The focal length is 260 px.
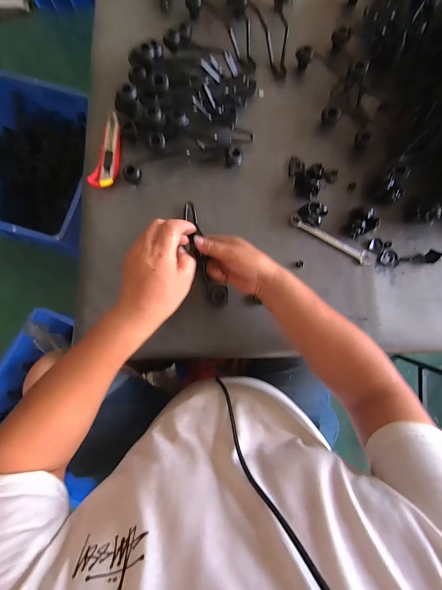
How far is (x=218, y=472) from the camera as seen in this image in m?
0.278

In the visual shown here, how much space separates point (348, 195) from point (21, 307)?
55.60 inches

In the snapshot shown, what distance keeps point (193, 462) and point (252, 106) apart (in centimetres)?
61.3

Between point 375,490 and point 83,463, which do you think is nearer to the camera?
point 375,490

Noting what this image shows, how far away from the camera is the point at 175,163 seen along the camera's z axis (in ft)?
1.654

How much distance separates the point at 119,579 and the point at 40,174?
1.298 meters

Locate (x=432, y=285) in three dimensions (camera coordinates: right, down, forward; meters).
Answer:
(0.393, -0.017, 0.485)

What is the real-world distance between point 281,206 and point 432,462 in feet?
1.381

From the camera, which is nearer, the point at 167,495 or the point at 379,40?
the point at 167,495

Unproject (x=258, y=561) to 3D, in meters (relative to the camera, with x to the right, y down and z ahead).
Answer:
(0.027, 0.193, 0.189)

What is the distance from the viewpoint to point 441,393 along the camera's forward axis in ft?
3.709

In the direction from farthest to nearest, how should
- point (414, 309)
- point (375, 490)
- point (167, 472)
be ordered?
point (414, 309)
point (167, 472)
point (375, 490)

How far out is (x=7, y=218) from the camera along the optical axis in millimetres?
1037

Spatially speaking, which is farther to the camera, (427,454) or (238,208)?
(238,208)

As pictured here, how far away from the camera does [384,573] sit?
0.583 feet

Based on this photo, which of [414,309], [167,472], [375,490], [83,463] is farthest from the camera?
[414,309]

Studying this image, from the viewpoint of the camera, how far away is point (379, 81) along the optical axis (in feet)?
1.798

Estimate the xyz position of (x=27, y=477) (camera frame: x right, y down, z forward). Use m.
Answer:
(-0.203, 0.191, 0.273)

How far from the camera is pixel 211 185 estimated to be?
1.658 ft

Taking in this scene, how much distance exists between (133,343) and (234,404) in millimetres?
179

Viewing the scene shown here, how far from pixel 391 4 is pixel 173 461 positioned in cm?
88.4

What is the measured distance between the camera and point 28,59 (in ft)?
4.406

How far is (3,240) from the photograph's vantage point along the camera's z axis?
120.6 cm
